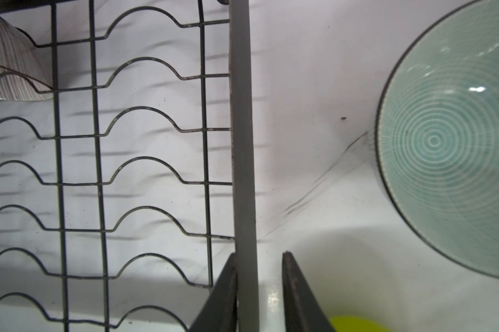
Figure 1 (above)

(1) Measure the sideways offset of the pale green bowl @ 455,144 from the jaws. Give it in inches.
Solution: Right: 5.0 inches
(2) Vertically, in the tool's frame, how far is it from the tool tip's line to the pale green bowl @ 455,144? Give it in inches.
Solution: Up: 1.6 inches
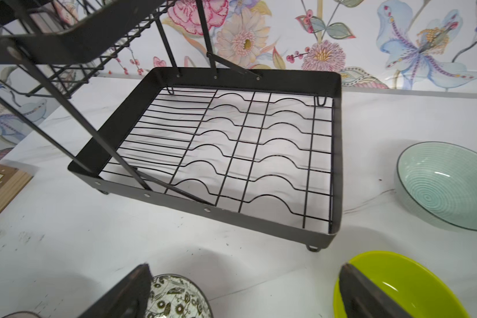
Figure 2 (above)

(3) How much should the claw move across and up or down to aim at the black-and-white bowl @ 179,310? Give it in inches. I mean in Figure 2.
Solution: Left: 3.0 inches, down: 6.6 inches
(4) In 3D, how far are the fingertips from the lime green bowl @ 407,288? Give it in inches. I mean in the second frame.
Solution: Approximately 8.7 inches
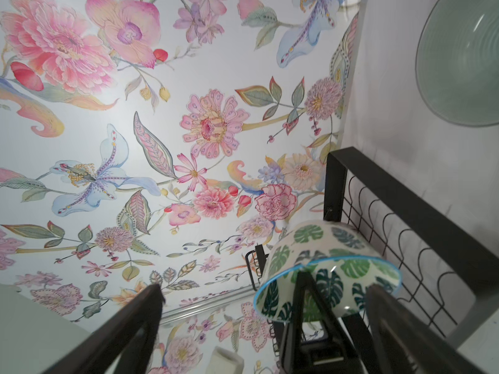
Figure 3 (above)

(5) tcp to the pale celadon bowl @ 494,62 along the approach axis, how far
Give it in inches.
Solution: Approximately 5.7 inches
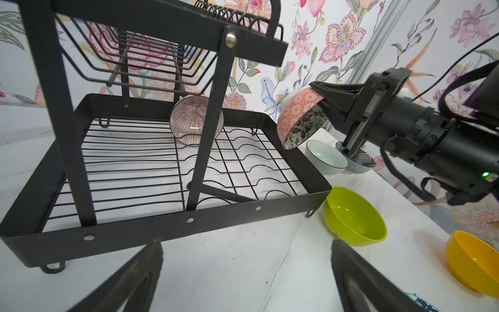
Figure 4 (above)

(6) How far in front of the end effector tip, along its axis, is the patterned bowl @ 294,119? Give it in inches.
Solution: Approximately 7.4 inches
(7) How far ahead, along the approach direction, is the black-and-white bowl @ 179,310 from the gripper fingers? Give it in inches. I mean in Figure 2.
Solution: Approximately 3.1 inches
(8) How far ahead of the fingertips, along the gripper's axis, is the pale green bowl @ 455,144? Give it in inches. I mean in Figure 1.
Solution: Approximately 1.9 inches
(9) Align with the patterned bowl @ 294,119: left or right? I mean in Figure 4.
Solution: Right
